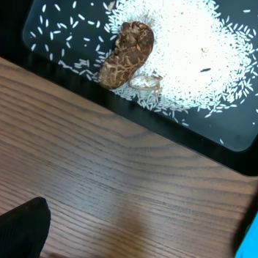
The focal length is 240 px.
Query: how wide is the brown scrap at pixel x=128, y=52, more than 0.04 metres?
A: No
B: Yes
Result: A
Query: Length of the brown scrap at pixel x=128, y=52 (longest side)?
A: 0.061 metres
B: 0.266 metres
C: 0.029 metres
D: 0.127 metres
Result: A
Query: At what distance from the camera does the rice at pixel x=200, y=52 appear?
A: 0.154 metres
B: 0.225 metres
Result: B
